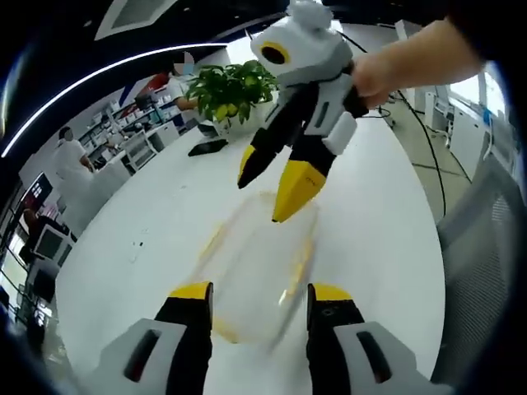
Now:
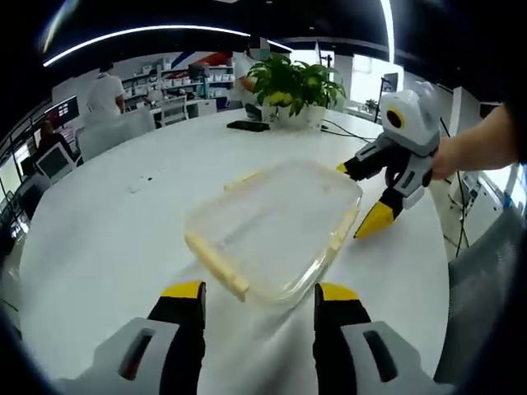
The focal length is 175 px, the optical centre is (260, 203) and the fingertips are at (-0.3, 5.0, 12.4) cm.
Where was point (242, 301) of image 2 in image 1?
[235, 342]
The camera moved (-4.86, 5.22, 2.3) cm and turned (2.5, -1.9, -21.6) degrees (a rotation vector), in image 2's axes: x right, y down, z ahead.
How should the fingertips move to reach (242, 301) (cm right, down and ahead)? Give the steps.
Same point in image 1: (235, 342)
Lens distortion: too large to triangulate
Depth ≈ 10.6 cm
Right of the camera ≈ -1.2 cm
Down from the camera ≈ 6.7 cm
Offset = (right, down, depth) - fingertips = (-1.2, 6.7, 10.6) - (-0.3, 5.0, 12.4) = (-0.9, 1.7, -1.8) cm
Is that point where the fingertips would close? maybe
